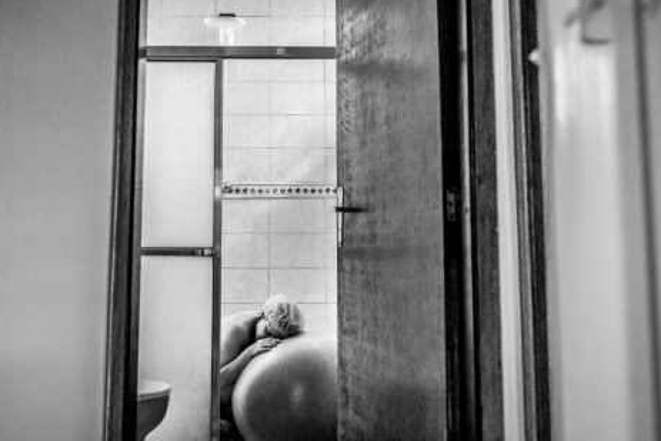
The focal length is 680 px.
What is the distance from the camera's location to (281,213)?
4.00m

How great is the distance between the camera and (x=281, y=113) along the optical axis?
4.01 meters

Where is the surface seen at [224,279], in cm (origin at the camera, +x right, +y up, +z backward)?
(-63, -35, -400)

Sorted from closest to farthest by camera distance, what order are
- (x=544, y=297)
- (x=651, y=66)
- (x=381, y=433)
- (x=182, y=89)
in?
(x=651, y=66) < (x=544, y=297) < (x=381, y=433) < (x=182, y=89)

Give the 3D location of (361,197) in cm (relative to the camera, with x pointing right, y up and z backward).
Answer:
(10, 7, -214)

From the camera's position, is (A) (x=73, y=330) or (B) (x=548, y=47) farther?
(A) (x=73, y=330)

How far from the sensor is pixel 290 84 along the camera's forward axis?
402 cm

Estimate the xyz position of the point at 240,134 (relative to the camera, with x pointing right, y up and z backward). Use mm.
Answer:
(-540, 514, -4022)

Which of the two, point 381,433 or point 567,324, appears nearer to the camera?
point 567,324

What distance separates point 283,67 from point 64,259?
266cm

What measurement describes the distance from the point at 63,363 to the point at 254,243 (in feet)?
8.04

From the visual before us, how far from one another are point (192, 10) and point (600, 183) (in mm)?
3923

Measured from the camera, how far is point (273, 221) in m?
4.00

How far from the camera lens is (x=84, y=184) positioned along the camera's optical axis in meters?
1.59

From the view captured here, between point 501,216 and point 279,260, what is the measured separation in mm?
2500

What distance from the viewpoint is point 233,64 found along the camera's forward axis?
3.99m

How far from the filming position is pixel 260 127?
4019 mm

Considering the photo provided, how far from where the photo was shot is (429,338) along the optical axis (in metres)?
1.71

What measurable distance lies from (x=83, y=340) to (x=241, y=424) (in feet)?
6.32

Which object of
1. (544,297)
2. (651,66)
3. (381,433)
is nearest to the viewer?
(651,66)

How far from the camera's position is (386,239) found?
194cm

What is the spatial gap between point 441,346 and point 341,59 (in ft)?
3.78

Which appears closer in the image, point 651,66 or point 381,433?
point 651,66
